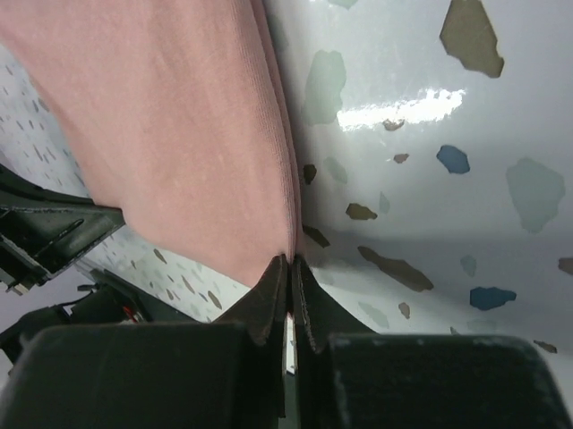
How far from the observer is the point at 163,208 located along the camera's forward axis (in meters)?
0.217

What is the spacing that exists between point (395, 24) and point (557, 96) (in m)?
0.041

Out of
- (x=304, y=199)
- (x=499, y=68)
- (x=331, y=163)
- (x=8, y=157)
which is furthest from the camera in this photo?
(x=8, y=157)

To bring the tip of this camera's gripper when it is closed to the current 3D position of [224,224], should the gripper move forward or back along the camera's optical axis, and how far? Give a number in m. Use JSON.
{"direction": "forward", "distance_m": 0.029}

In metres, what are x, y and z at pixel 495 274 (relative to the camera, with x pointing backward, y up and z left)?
(-0.108, -0.017, -0.063)

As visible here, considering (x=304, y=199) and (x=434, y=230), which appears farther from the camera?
(x=304, y=199)

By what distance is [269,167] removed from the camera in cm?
13.2

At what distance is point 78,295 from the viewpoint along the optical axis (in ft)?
2.523

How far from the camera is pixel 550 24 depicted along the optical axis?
0.070 metres

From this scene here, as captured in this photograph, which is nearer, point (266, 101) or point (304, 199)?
point (266, 101)

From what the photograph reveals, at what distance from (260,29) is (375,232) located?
3.16 inches

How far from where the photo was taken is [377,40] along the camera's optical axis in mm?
94

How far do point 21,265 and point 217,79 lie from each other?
27.0cm

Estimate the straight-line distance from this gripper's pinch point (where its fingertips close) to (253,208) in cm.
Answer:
2.8

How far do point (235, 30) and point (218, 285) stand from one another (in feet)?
0.646

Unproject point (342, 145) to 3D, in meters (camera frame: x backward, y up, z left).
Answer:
(-0.121, 0.026, -0.017)

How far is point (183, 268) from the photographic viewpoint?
303 millimetres

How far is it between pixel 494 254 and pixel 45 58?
0.909 ft

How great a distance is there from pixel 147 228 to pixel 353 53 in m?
0.201

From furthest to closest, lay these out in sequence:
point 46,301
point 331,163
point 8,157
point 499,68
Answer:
point 46,301 → point 8,157 → point 331,163 → point 499,68

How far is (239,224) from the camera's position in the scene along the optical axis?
168 millimetres

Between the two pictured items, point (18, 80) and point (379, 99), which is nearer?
point (379, 99)

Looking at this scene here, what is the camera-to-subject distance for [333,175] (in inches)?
5.16

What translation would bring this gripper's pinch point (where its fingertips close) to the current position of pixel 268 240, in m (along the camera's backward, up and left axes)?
(-0.006, 0.009, 0.010)

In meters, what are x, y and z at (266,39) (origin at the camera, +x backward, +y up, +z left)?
(-0.113, 0.059, 0.009)

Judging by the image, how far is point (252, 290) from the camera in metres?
0.101

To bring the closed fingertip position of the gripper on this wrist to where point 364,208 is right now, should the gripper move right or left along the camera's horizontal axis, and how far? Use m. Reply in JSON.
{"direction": "right", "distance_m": 0.028}
